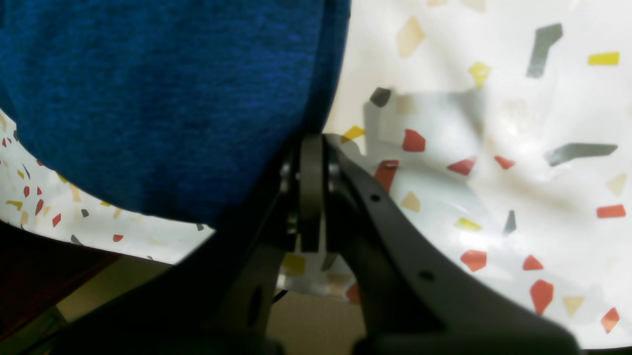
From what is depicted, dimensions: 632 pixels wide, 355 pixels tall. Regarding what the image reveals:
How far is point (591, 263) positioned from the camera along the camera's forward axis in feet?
0.31

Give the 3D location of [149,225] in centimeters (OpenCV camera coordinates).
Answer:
(-10.1, 2.9, 16.5)

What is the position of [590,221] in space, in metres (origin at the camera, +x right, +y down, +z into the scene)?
(0.092, 0.015, 0.089)

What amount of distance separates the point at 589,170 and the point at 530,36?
0.151 ft

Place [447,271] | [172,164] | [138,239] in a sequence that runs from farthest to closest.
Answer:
[138,239] > [172,164] > [447,271]

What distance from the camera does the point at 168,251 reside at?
161mm

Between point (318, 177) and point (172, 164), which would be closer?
point (318, 177)

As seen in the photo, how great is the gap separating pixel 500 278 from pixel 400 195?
51 millimetres

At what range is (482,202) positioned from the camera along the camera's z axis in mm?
99

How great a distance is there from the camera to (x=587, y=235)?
0.301 ft

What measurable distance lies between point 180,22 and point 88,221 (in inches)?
6.43

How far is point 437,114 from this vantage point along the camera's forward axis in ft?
0.30

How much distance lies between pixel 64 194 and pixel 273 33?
200 millimetres

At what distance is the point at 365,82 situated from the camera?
95 millimetres

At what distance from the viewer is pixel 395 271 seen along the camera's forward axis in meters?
0.06

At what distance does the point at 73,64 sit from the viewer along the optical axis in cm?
11.2

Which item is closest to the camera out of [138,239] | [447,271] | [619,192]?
[447,271]

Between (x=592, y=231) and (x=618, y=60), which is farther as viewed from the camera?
(x=592, y=231)

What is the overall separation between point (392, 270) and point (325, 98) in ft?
0.21

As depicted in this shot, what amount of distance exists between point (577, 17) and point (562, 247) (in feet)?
0.25

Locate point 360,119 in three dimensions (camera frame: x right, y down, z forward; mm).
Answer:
(17, -22, 101)

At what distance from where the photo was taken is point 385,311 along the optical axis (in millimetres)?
68

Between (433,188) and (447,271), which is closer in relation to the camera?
(447,271)
